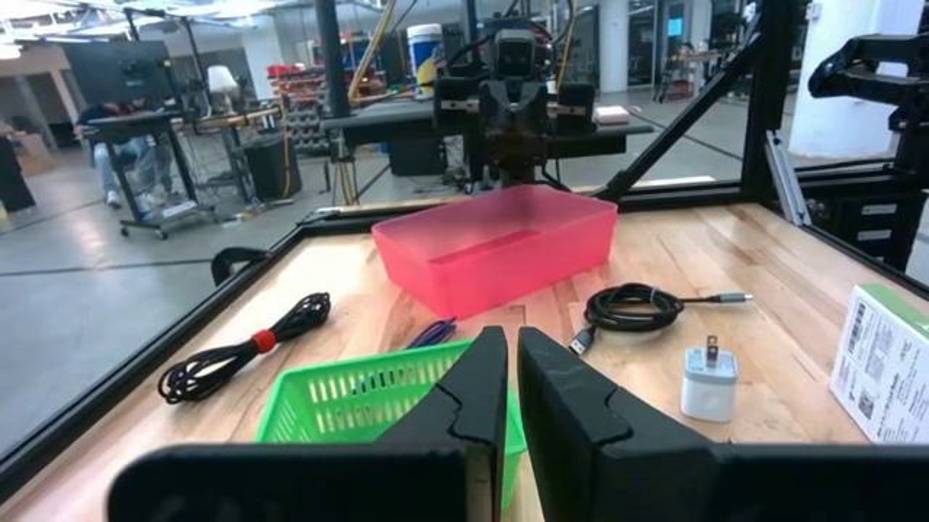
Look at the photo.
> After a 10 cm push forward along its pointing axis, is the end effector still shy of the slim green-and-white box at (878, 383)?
Yes.
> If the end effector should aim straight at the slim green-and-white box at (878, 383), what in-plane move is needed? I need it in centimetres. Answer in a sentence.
The end effector points straight at the slim green-and-white box at (878, 383) after shifting 23.8 cm to the right and 10.8 cm down.
